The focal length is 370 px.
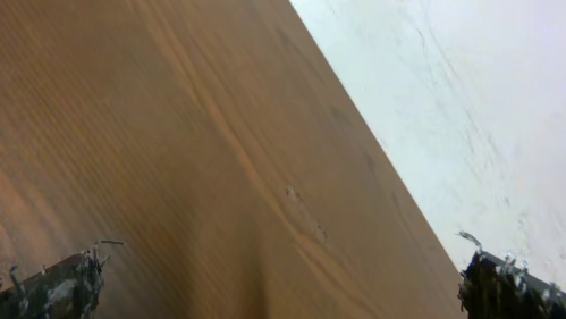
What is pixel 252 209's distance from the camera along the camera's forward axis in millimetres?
317

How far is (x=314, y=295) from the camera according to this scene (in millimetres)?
335

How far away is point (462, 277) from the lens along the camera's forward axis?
2.253 feet

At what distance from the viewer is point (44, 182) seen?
0.643 feet

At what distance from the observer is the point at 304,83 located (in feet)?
1.644

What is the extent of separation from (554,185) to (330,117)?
363mm

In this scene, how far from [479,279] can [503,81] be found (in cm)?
54.2

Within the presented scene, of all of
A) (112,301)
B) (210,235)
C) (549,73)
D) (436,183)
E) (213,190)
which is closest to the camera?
(112,301)

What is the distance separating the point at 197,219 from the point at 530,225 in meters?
0.579

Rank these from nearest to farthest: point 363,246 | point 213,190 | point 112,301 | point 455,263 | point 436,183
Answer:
point 112,301 < point 213,190 < point 363,246 < point 436,183 < point 455,263

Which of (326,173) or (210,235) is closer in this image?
(210,235)

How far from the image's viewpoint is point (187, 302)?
23.4 centimetres

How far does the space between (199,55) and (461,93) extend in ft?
1.348

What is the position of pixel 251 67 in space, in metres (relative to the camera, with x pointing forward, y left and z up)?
(0.413, 0.036, 0.103)

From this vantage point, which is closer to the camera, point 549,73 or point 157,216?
point 157,216

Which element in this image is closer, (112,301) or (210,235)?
(112,301)

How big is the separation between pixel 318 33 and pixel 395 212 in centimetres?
31.1

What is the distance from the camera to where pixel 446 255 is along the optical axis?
663 mm

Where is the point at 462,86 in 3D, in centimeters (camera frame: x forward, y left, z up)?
(55.9, -26.9, 10.9)

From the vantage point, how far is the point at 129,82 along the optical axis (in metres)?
0.269

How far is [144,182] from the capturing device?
0.803 feet

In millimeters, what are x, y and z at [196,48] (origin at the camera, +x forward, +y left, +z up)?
(348, 83, 106)

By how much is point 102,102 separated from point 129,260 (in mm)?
107
